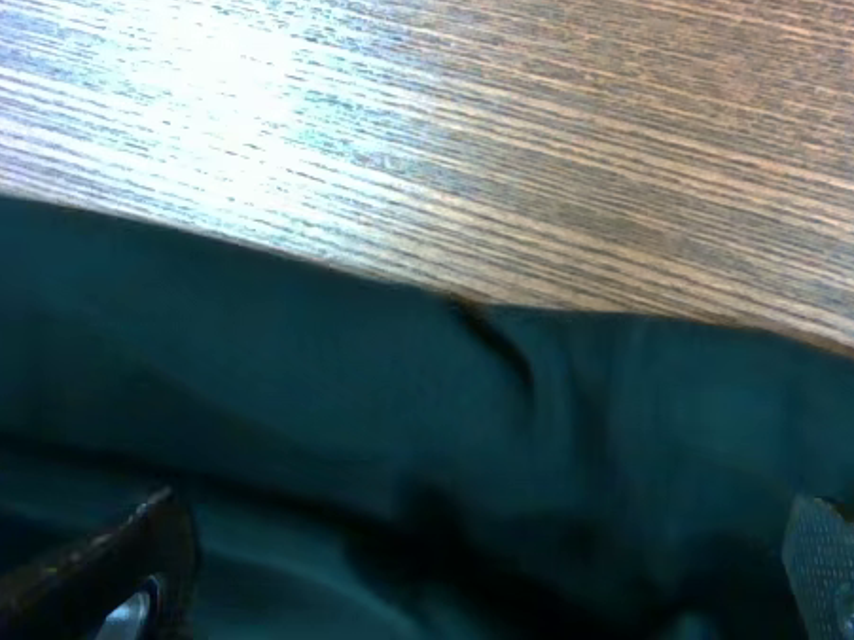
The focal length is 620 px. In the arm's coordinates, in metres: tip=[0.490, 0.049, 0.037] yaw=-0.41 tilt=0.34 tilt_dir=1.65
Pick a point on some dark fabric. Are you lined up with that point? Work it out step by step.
Dark fabric: pixel (466, 470)
Where the gripper would land: (538, 429)
Offset right in the picture ~ -0.017 m
Offset up in the picture ~ -0.012 m
Picture right, in the arm's axes = (cos(yaw), sin(yaw)) = (cos(-0.41), sin(-0.41)) = (0.917, -0.399)
Picture up, in the arm's axes = (-sin(yaw), cos(yaw)) = (0.399, 0.917)
Move = offset right * picture right + offset up * picture up = -0.017 * (0.917, -0.399) + (-0.012) * (0.399, 0.917) = (-0.020, -0.004) m
Target = tip + move = (0.490, 0.049) + (-0.020, -0.004) = (0.470, 0.045) m
Length of the move = sqrt((-0.020)**2 + (-0.004)**2) = 0.02040 m
Lined up (within 0.02 m)? 0.02040 >= 0.02, so no
